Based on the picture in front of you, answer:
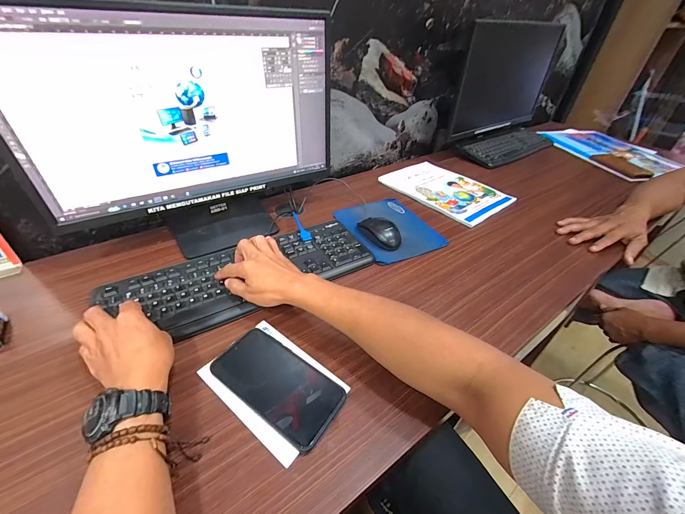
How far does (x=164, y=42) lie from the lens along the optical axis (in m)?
0.417

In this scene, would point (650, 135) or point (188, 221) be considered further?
point (650, 135)

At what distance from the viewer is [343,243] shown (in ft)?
1.852

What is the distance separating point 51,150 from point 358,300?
0.476m

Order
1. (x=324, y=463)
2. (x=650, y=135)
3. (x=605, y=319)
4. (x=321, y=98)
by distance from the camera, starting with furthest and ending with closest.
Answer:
1. (x=650, y=135)
2. (x=605, y=319)
3. (x=321, y=98)
4. (x=324, y=463)

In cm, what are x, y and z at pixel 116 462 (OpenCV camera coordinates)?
(-18.4, 16.7, 24.1)

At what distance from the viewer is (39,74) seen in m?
0.373

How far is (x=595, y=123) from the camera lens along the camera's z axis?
163.7cm

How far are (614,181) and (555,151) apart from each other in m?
0.254

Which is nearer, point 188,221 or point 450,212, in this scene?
point 188,221

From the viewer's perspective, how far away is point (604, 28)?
1240mm

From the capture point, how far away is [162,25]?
0.408 meters

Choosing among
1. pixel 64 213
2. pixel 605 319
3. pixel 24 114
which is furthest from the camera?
pixel 605 319

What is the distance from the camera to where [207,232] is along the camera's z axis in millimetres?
594

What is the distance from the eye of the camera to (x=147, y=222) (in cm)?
63.5

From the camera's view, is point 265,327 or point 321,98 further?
point 321,98

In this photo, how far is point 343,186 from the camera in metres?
0.740

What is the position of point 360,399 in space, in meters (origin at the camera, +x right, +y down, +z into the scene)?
(0.022, 0.172, 0.357)

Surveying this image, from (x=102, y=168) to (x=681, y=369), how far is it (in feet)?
3.935

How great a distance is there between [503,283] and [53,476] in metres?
0.648

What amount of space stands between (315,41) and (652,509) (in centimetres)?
67.1

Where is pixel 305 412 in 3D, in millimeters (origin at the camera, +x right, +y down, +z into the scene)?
(-42, 175, 333)

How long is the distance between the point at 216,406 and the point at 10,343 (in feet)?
1.085
